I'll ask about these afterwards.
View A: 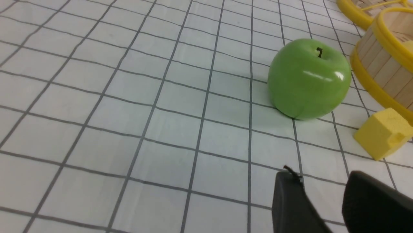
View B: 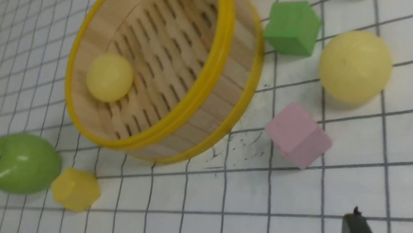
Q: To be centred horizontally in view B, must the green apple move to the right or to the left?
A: Right
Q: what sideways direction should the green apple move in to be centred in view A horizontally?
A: Left
